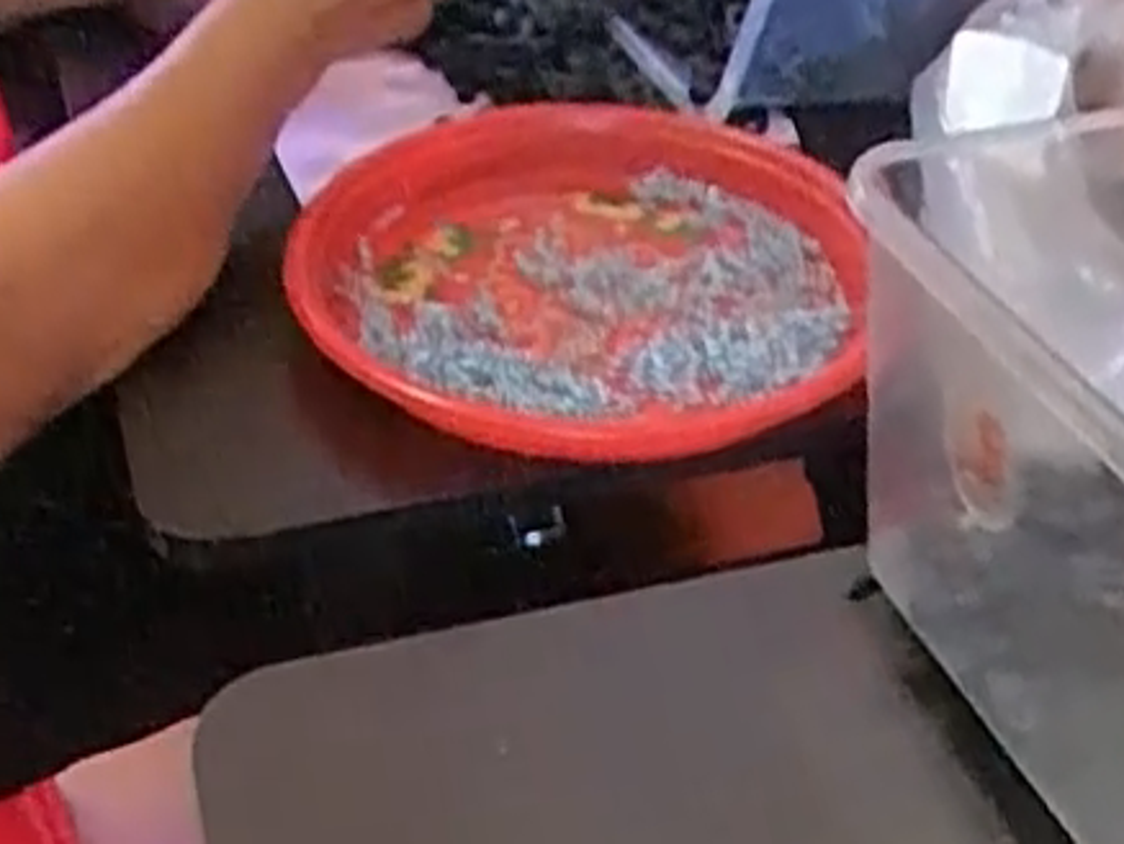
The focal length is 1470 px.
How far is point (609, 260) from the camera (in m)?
0.599
